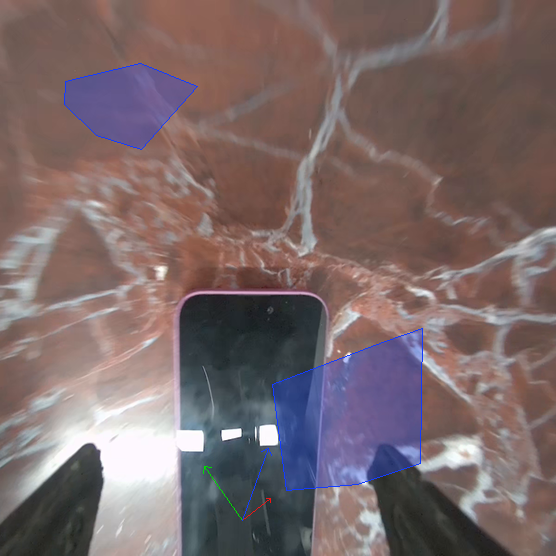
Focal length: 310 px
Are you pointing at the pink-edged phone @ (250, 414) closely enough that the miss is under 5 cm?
Yep

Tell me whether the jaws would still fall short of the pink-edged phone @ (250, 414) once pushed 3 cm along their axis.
Yep

